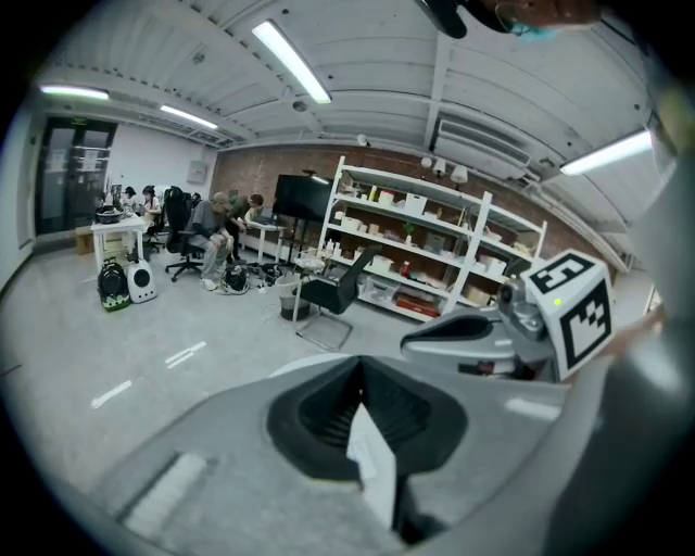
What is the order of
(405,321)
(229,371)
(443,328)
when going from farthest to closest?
(405,321) > (229,371) > (443,328)

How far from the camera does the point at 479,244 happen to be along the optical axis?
2.09 m

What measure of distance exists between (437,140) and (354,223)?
1599 mm

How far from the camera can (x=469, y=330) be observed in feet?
0.50

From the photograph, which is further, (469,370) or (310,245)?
(310,245)

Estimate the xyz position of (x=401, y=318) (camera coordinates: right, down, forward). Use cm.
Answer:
(69.3, 60.1, 218.9)

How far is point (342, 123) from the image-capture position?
215.3cm

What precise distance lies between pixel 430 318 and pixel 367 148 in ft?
9.37

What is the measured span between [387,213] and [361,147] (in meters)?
1.31

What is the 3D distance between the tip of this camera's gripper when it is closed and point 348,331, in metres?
1.62

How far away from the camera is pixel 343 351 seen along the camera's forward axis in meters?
1.37

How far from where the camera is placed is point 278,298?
1.87 meters

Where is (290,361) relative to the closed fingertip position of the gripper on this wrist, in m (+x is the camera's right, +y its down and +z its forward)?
(-0.469, 0.595, 1.007)

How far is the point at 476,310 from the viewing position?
156mm

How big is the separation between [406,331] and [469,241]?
140.5 centimetres

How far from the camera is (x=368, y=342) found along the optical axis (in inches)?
61.61

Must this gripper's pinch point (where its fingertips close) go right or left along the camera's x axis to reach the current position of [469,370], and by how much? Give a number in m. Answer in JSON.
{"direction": "right", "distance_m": 0.091}

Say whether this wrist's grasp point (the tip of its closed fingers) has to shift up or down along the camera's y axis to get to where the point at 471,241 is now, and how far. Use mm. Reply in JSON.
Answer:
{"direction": "up", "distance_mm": 460}

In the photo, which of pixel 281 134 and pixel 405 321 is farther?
pixel 281 134

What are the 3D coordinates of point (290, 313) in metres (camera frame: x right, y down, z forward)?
(-0.609, 0.376, 1.558)

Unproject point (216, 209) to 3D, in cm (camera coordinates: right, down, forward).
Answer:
(-164.6, -81.6, 158.7)

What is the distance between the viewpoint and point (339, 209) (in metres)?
2.44

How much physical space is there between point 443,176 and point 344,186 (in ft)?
5.03

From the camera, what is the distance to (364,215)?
2.50 metres

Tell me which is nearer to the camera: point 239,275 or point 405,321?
point 239,275

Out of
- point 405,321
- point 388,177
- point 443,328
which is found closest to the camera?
point 443,328

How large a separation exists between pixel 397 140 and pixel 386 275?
234.1 cm
